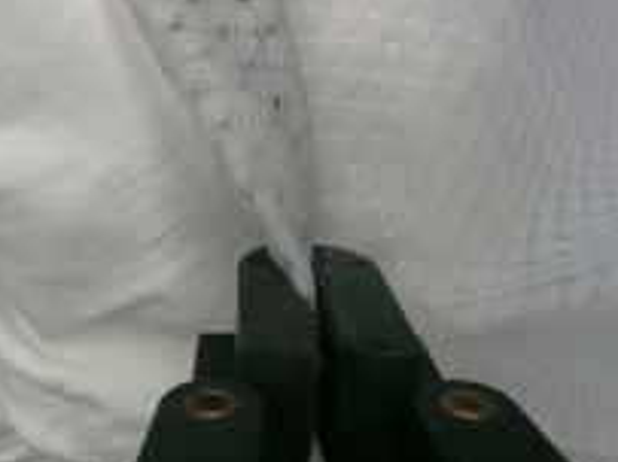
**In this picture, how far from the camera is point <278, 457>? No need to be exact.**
Roughly 8 centimeters.

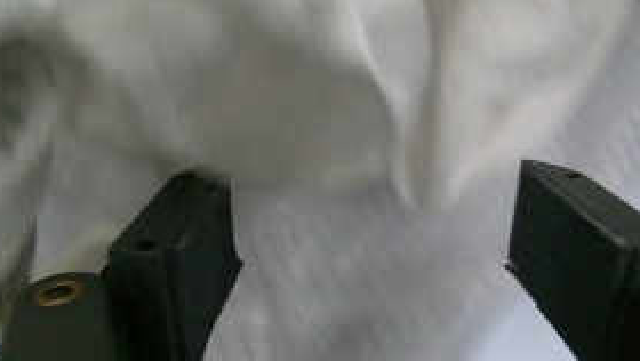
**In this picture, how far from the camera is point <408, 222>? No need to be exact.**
Roughly 13 centimeters.

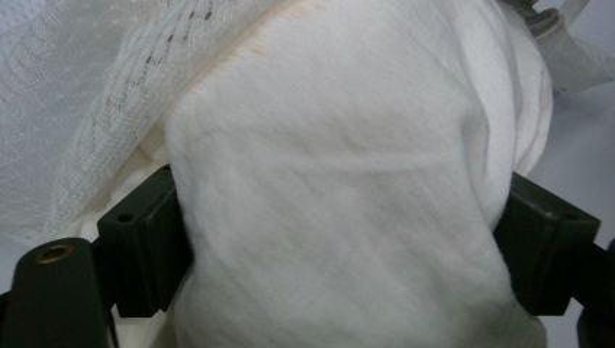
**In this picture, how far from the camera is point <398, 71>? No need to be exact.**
Roughly 7 centimeters.

